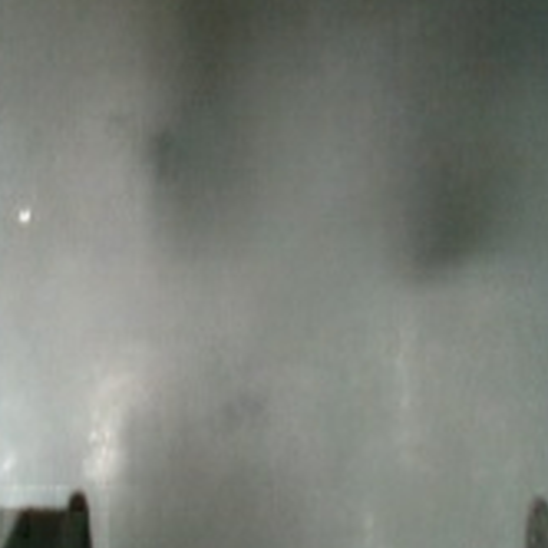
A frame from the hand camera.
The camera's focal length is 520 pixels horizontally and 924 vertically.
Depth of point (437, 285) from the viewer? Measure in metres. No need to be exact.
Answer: 0.11 m.
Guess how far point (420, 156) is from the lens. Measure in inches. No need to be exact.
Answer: 4 in.
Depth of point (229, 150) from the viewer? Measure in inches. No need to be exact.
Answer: 4 in.
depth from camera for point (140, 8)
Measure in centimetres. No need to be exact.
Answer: 10 cm.
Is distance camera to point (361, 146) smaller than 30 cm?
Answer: Yes.
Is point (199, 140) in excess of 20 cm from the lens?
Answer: No.
